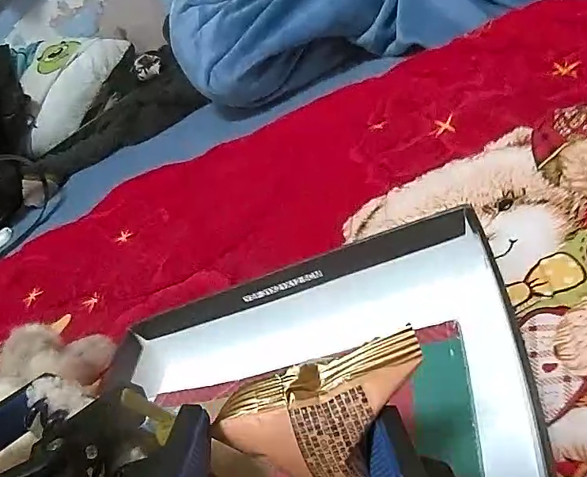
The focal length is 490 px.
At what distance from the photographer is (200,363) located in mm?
269

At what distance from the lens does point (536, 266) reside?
21.8cm

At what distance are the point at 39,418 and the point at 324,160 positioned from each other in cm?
30.2

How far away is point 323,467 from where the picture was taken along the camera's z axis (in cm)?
10.8

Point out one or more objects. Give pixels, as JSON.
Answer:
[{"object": "box", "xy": [515, 360]}]

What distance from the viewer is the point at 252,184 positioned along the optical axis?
438mm

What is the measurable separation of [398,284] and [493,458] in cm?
10.2

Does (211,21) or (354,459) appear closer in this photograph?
(354,459)

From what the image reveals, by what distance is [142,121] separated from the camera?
32.18 inches

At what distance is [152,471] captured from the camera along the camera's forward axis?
8.4cm

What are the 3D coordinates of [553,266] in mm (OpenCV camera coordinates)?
(126, 11, 212)

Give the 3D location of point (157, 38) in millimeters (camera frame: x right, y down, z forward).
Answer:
(-324, -491, 1080)

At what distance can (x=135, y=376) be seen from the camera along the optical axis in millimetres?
274

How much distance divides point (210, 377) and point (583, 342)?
0.193m

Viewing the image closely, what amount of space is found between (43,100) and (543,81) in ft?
3.263

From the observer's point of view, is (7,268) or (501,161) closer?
(501,161)

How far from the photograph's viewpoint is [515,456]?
149 mm

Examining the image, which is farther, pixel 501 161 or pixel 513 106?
pixel 513 106
